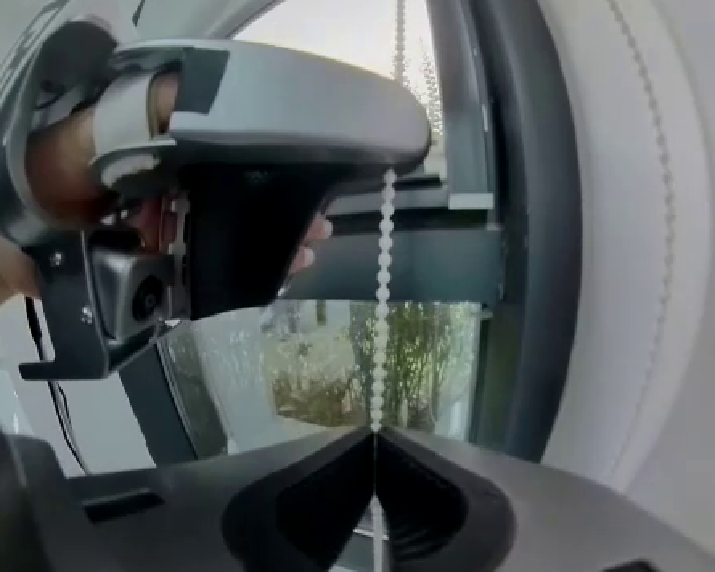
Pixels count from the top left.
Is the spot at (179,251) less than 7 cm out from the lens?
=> No.
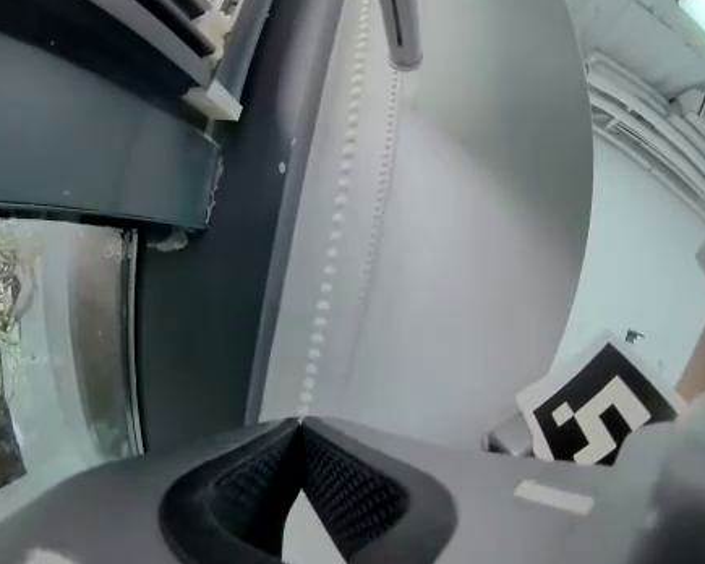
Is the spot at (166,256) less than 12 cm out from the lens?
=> No.
